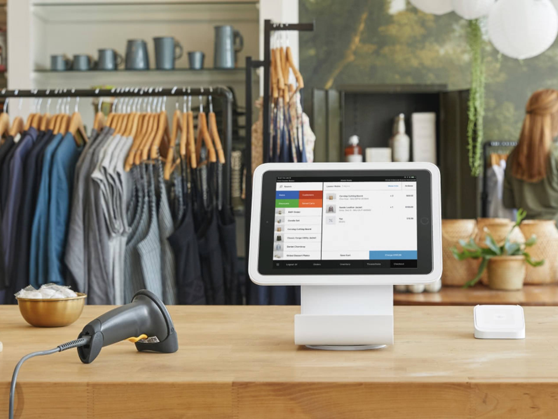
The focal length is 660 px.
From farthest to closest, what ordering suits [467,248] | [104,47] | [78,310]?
1. [104,47]
2. [467,248]
3. [78,310]

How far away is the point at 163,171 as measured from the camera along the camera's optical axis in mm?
2943

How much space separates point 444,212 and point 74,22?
268cm

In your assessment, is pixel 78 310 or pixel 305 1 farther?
pixel 305 1

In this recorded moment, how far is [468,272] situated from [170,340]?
1.92 metres

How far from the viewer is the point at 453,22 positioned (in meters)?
4.56

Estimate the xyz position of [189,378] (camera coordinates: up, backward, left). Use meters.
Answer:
(-0.24, -0.94, 0.12)

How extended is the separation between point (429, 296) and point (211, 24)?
8.35 ft

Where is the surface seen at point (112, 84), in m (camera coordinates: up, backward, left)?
(0.78, -4.24, 1.04)

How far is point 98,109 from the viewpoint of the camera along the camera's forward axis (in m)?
4.09

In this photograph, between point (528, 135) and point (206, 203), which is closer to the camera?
point (206, 203)

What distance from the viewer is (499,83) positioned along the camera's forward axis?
460 cm

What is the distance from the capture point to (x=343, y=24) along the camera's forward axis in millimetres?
4627

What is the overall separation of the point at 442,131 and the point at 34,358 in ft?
11.7

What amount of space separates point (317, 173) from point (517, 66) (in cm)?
388

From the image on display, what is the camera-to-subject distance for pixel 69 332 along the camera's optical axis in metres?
1.30

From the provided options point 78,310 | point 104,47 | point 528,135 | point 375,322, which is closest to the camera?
point 375,322

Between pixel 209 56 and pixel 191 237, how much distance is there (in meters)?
1.84

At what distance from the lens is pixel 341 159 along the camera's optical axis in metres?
4.37

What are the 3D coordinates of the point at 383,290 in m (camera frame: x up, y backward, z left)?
(-0.14, -1.13, -0.18)

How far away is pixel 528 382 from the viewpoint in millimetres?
877

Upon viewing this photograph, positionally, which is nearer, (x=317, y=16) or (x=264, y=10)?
(x=264, y=10)

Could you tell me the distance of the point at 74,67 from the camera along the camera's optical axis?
4.09 m
